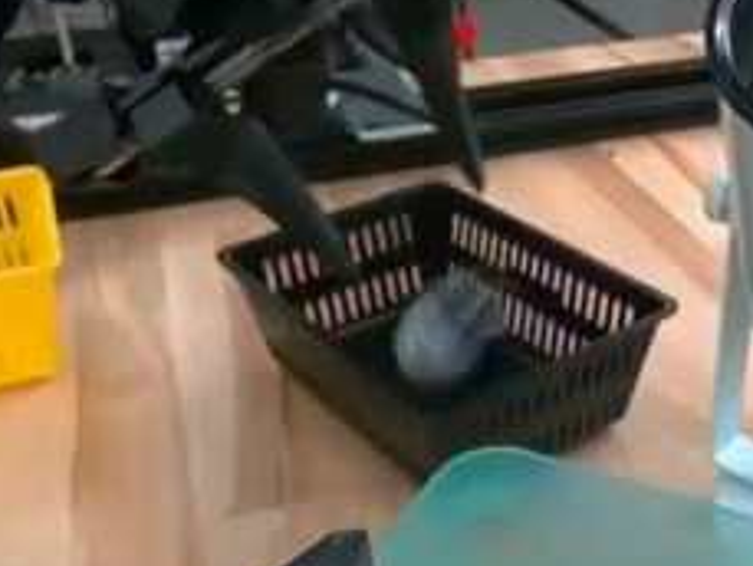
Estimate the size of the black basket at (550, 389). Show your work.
True size ~ 16.1 cm
Opposite edges: (258, 238), (608, 420)
Apparent size = sqrt((608 - 258)**2 + (420 - 238)**2) = 394 px
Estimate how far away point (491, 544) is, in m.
0.318
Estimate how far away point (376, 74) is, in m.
0.654
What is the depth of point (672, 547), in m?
0.297
